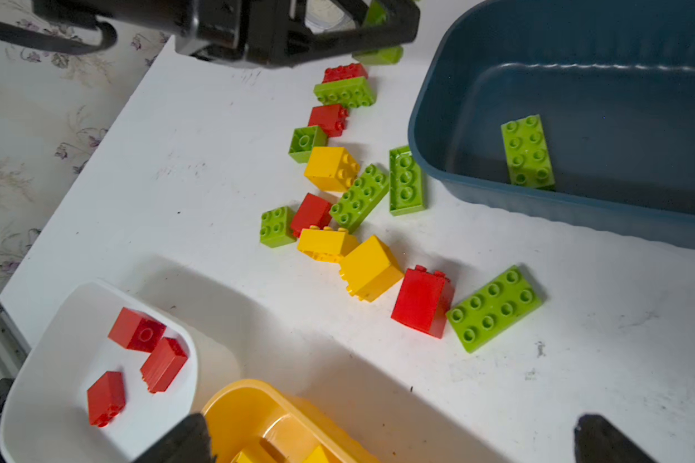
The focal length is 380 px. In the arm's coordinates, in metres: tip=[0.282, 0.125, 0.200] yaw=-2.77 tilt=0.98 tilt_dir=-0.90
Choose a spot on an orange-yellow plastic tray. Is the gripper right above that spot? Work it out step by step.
Orange-yellow plastic tray: at (243, 418)
Where the gripper would land: (500, 420)
Error right in the picture ≈ -0.195 m
Error up in the picture ≈ 0.002 m
Picture right, in the arm's axes = (cos(yaw), sin(yaw)) = (cos(-2.77), sin(-2.77)) = (-0.932, -0.363)
Picture up, in the arm's axes = (-sin(yaw), cos(yaw)) = (0.363, -0.932)
Move = error right * picture right + error up * picture up = -0.195 * (-0.932, -0.363) + 0.002 * (0.363, -0.932) = (0.182, 0.069) m
New position = tip + move = (0.282, 0.125) + (0.182, 0.069) = (0.464, 0.194) m
Length of the move = sqrt(0.182^2 + 0.069^2) = 0.195 m
Lined up (within 0.02 m)? 0.195 >= 0.02, so no
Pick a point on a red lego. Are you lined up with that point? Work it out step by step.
Red lego: at (424, 299)
Where the gripper would land: (500, 420)
Error right in the picture ≈ -0.039 m
Error up in the picture ≈ 0.074 m
Picture right, in the arm's axes = (cos(yaw), sin(yaw)) = (cos(-2.77), sin(-2.77)) = (-0.932, -0.363)
Picture up, in the arm's axes = (-sin(yaw), cos(yaw)) = (0.363, -0.932)
Move = error right * picture right + error up * picture up = -0.039 * (-0.932, -0.363) + 0.074 * (0.363, -0.932) = (0.063, -0.055) m
New position = tip + move = (0.282, 0.125) + (0.063, -0.055) = (0.345, 0.070) m
Length of the move = sqrt(0.063^2 + (-0.055)^2) = 0.084 m
Lined up (within 0.02 m)? 0.084 >= 0.02, so no
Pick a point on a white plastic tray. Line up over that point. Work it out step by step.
White plastic tray: at (64, 457)
Where the gripper would land: (500, 420)
Error right in the picture ≈ -0.414 m
Error up in the picture ≈ -0.030 m
Picture right, in the arm's axes = (cos(yaw), sin(yaw)) = (cos(-2.77), sin(-2.77)) = (-0.932, -0.363)
Picture up, in the arm's axes = (-sin(yaw), cos(yaw)) = (0.363, -0.932)
Move = error right * picture right + error up * picture up = -0.414 * (-0.932, -0.363) + (-0.030) * (0.363, -0.932) = (0.375, 0.178) m
New position = tip + move = (0.282, 0.125) + (0.375, 0.178) = (0.657, 0.303) m
Length of the move = sqrt(0.375^2 + 0.178^2) = 0.415 m
Lined up before moving (within 0.02 m)? 0.415 >= 0.02, so no
